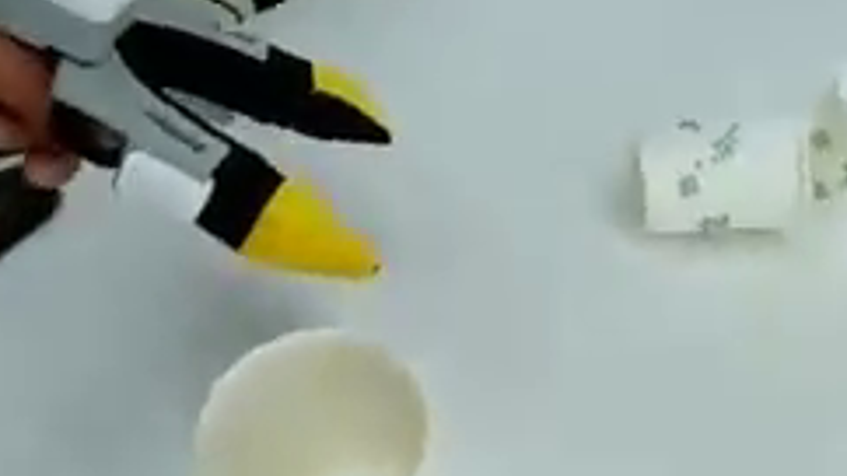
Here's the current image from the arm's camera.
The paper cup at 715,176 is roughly 5cm across.
